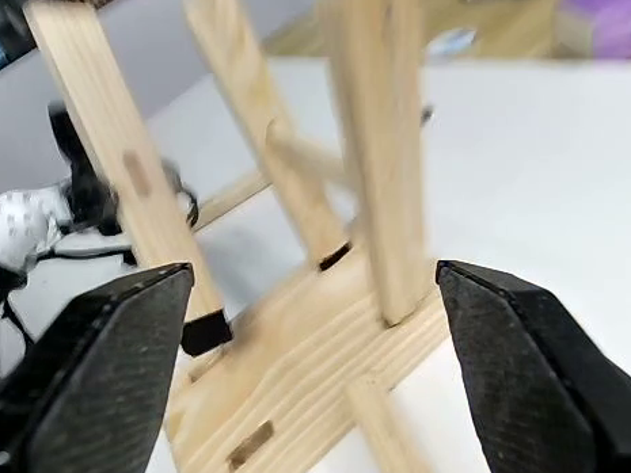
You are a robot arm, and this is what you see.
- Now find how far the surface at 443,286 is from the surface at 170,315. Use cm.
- They're about 6.5 centimeters apart.
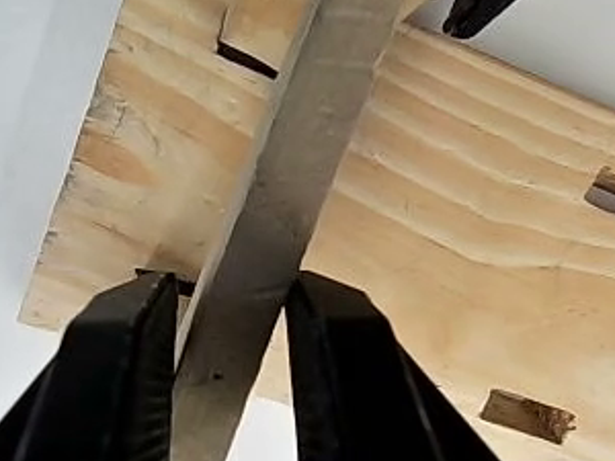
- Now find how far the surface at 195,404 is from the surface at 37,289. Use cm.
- They're about 11.4 centimeters apart.
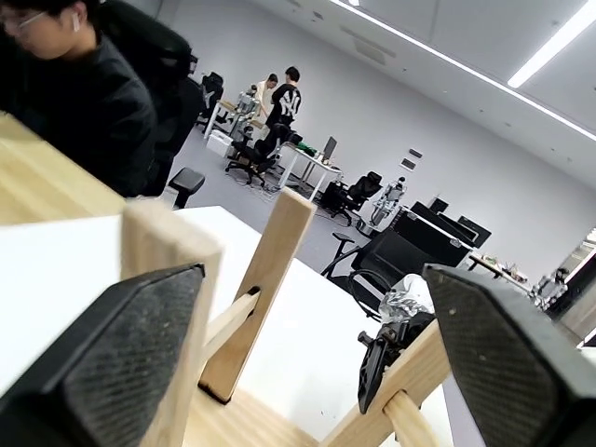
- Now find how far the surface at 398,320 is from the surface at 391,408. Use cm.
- They're about 9.8 centimeters apart.
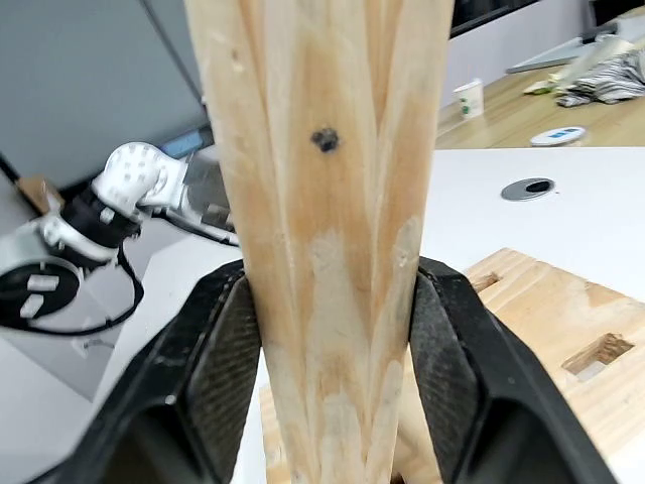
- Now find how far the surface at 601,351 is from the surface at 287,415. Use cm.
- They're about 17.8 centimeters apart.
